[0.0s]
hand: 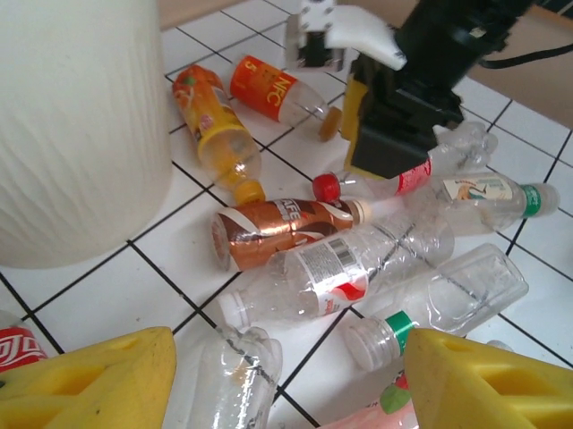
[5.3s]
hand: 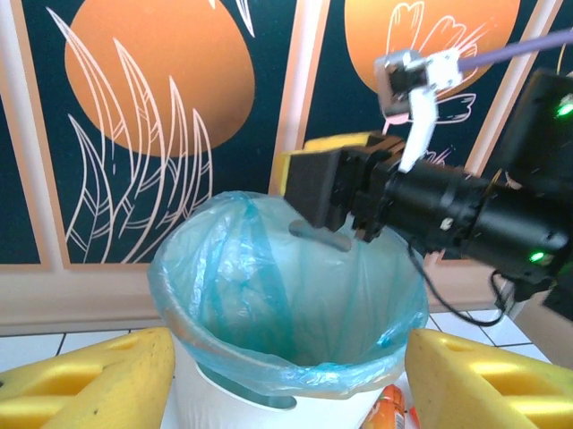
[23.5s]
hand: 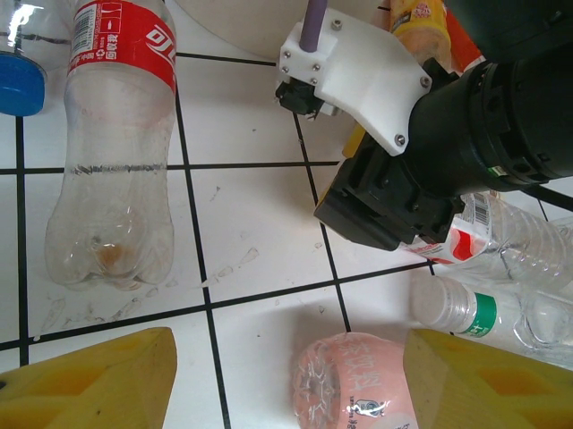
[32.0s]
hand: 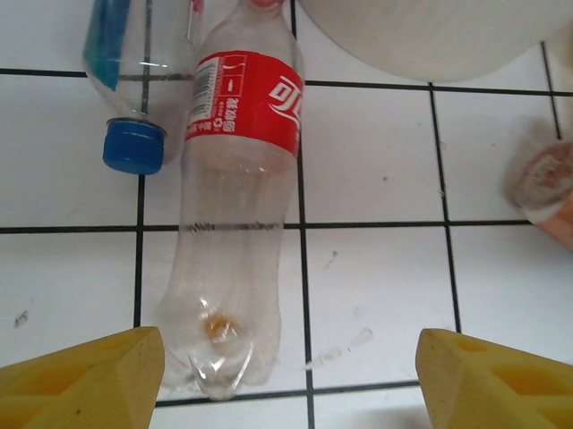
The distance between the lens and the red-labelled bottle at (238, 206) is 18.8 centimetres.
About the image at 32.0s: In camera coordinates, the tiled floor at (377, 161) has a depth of 24.1 centimetres.
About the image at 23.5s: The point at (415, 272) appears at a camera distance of 30.7 centimetres.
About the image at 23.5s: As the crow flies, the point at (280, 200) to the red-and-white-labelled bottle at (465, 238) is 14.1 centimetres.
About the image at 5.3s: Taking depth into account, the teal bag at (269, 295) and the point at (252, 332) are 6.3 centimetres apart.
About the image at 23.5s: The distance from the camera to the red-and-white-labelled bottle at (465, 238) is 26.1 centimetres.
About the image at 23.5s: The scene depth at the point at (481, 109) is 14.6 centimetres.
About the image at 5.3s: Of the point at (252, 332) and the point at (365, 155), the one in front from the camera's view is the point at (365, 155).
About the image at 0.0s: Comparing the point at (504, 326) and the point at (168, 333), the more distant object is the point at (504, 326).
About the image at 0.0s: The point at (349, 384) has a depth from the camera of 29.9 centimetres.
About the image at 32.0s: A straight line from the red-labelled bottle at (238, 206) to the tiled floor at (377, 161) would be 10.7 centimetres long.
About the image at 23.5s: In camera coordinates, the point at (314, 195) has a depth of 29.1 centimetres.
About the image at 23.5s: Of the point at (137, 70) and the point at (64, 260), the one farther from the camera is the point at (137, 70).
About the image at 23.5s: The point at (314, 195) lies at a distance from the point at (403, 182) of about 11.5 centimetres.
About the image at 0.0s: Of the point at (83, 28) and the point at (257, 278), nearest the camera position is the point at (83, 28).
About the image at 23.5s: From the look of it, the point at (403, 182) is 18.1 centimetres from the camera.
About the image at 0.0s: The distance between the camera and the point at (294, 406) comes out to 28.5 centimetres.
